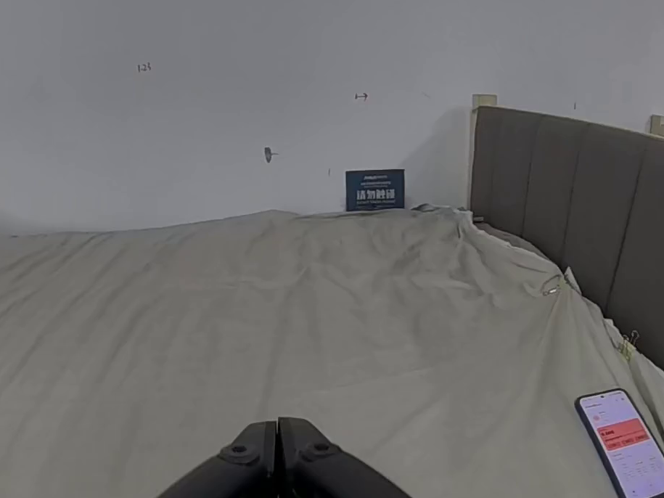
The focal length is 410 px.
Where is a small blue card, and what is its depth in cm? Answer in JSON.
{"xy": [368, 187], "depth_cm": 119.5}
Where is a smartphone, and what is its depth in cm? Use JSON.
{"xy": [620, 424], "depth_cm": 34.2}
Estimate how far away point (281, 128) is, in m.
1.14
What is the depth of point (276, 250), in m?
0.91
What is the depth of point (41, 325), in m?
0.64
